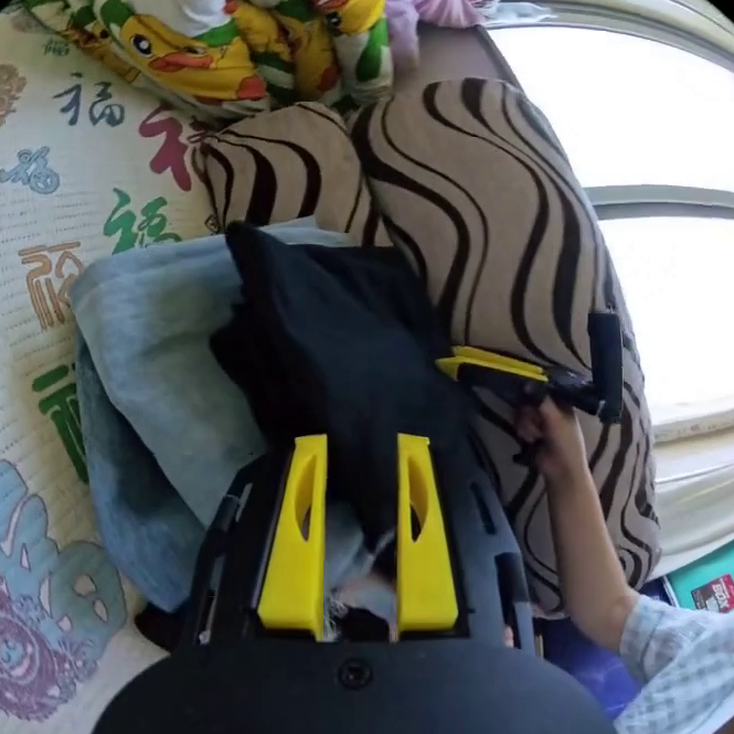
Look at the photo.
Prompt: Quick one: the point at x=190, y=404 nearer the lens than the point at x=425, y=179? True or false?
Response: true

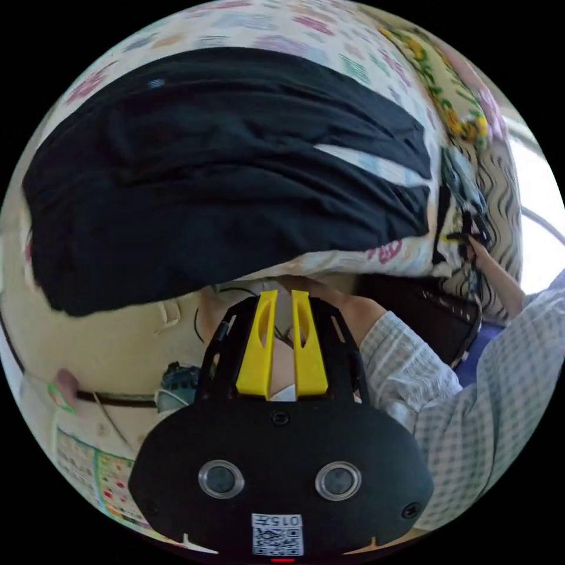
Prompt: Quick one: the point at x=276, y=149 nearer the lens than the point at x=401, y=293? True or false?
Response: true

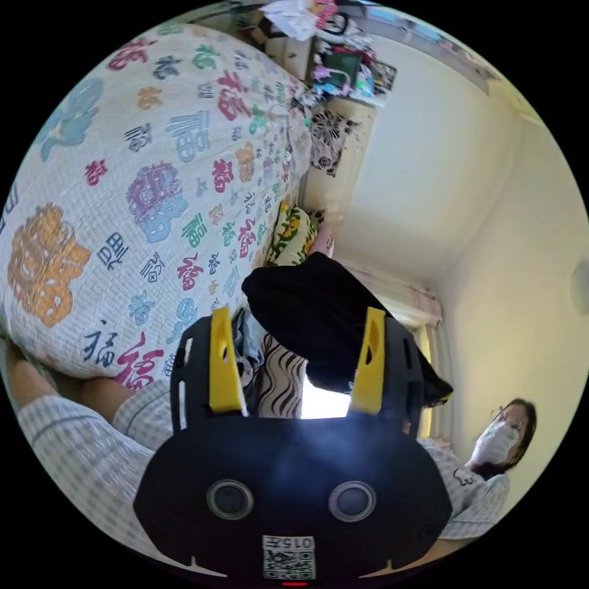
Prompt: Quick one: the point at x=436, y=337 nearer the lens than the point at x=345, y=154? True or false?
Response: false

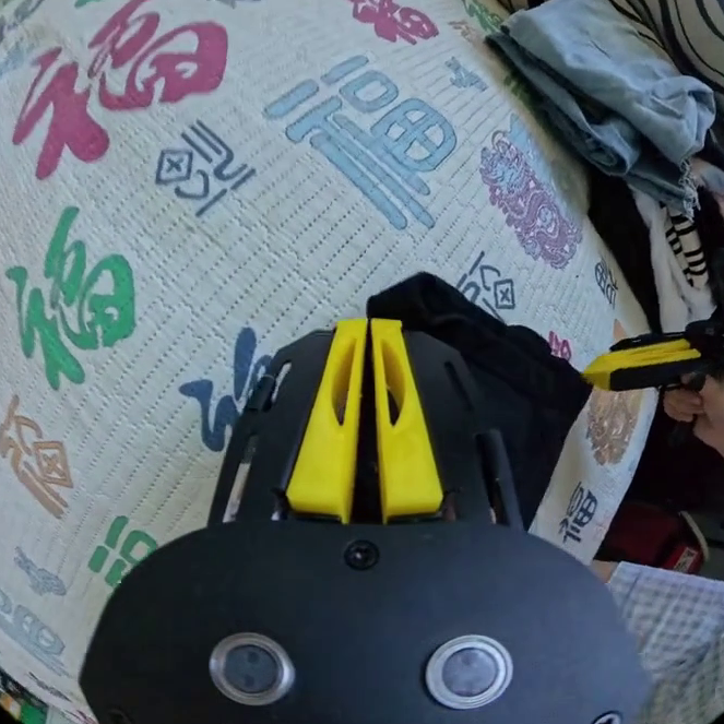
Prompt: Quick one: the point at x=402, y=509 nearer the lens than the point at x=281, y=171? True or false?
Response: true

